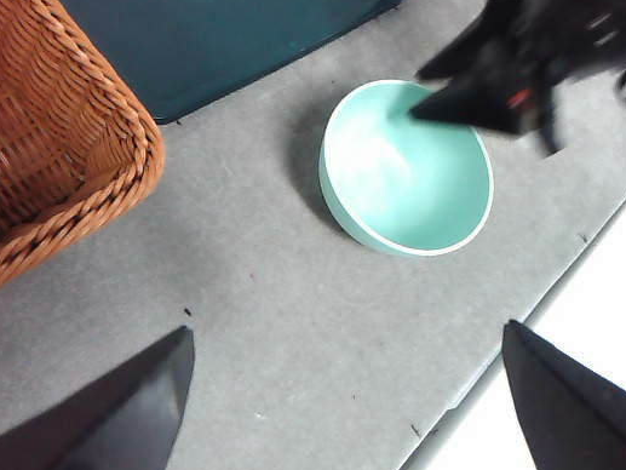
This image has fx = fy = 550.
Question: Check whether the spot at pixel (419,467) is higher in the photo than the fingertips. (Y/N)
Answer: N.

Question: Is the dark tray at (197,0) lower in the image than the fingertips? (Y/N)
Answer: N.

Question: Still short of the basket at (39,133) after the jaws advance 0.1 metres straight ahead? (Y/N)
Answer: Y.

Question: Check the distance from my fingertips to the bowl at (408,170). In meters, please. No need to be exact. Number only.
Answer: 0.30

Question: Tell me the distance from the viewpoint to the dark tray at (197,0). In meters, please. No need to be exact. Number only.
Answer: 0.39

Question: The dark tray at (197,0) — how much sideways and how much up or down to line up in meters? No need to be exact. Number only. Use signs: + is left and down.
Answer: +0.11, -0.07

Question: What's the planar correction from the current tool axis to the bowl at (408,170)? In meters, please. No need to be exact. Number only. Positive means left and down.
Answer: -0.04, +0.05

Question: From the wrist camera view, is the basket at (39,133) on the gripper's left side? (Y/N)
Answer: Y.

